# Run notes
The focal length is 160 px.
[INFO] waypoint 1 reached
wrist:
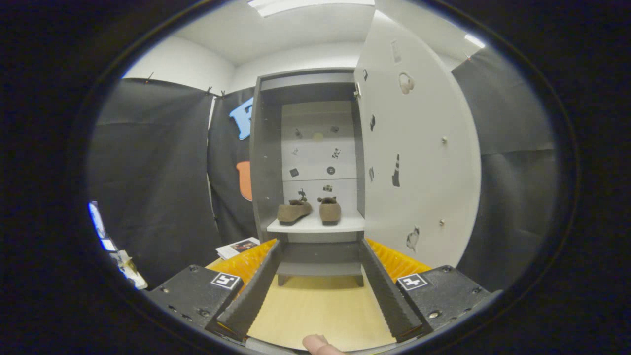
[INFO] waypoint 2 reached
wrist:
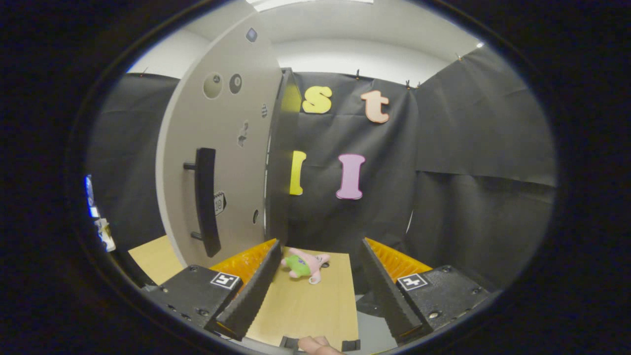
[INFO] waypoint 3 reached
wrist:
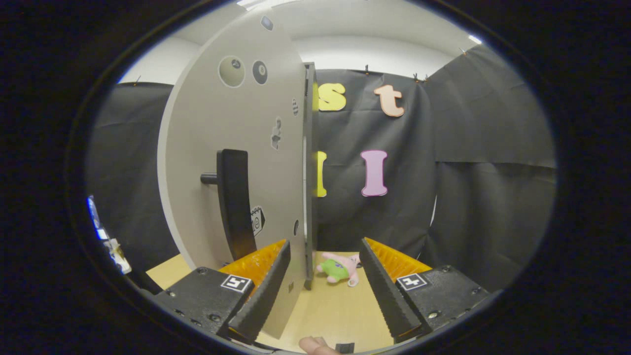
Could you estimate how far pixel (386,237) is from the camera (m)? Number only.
1.005
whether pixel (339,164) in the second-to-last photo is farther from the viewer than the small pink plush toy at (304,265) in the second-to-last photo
Yes
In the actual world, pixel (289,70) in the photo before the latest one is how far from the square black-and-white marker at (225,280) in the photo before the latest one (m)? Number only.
0.627
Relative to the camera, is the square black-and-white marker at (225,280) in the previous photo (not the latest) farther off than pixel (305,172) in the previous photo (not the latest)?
No
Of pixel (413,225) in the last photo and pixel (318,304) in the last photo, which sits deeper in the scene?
pixel (413,225) in the last photo
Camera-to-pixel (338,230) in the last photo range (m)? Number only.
1.026
